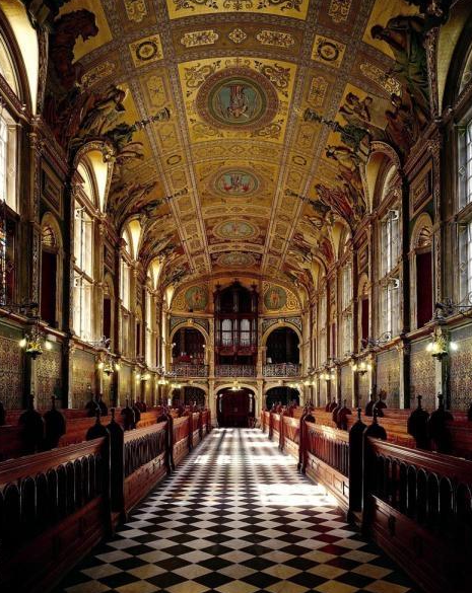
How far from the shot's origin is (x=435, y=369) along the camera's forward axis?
1372 cm

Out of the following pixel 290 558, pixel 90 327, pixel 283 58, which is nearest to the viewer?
pixel 290 558

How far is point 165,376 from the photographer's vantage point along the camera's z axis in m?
36.7

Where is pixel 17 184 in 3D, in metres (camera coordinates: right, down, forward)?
(-4.80, -2.45, 12.87)

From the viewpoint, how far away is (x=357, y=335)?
75.4 ft

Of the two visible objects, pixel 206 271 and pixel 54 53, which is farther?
pixel 206 271

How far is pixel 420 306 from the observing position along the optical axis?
15.7 meters

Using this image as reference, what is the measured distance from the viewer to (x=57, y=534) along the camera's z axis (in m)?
5.20

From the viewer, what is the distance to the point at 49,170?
48.2 ft

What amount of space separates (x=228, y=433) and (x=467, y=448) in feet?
83.2

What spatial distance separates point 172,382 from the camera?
40068 millimetres

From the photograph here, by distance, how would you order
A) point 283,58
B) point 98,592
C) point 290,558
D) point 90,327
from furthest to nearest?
point 90,327, point 283,58, point 290,558, point 98,592

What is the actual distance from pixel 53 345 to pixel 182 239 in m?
16.8

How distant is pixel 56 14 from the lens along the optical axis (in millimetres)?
12166

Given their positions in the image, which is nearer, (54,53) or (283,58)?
(54,53)

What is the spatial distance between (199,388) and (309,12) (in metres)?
31.3

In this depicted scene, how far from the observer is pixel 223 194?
1036 inches

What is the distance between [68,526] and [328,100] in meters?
14.9

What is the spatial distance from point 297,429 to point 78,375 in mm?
6533

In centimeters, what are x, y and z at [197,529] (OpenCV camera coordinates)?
(-49, 299, 748)

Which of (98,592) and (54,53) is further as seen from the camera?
(54,53)

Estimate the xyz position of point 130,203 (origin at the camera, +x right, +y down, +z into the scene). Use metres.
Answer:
(-4.08, -3.61, 22.64)

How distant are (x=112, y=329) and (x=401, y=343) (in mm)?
10801
